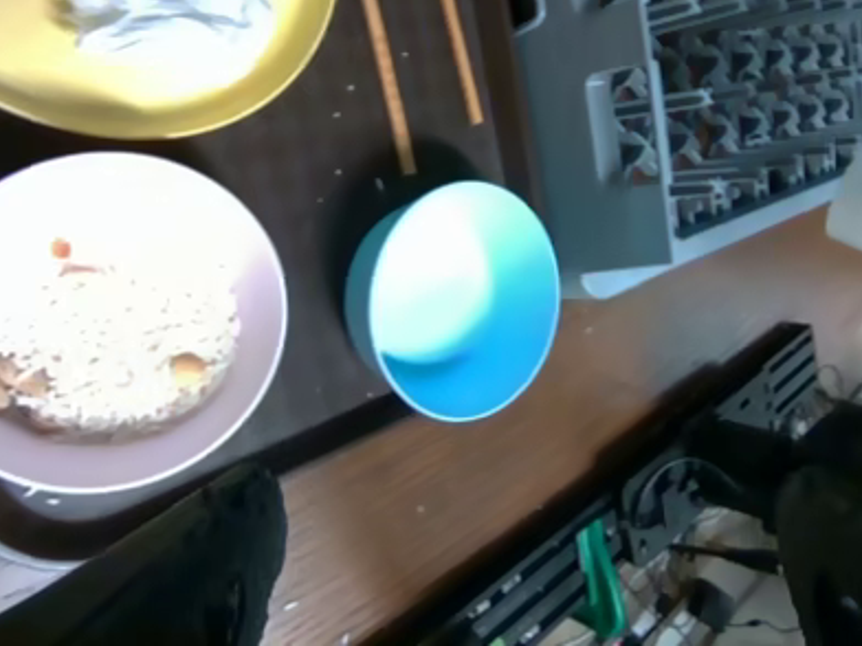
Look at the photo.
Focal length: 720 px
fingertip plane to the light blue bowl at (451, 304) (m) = 0.278
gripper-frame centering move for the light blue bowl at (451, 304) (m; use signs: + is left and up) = +0.043, -0.132
